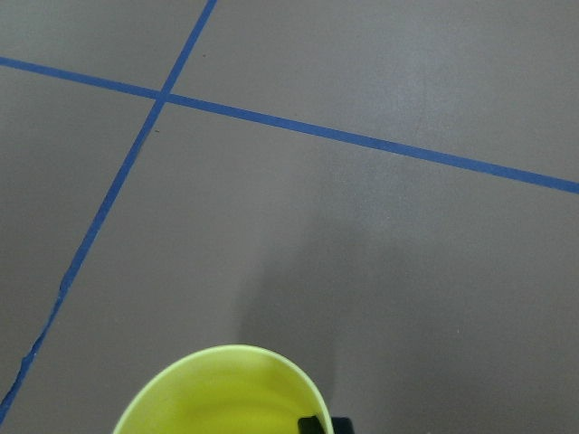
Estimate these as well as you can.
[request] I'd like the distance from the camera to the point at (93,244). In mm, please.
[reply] 357 mm
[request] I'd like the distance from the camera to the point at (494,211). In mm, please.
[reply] 340 mm
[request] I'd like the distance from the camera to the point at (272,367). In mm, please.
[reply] 180 mm
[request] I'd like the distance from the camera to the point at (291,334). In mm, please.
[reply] 317 mm
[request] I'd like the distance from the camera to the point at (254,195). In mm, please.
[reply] 362 mm
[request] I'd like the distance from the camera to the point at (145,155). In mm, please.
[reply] 385 mm
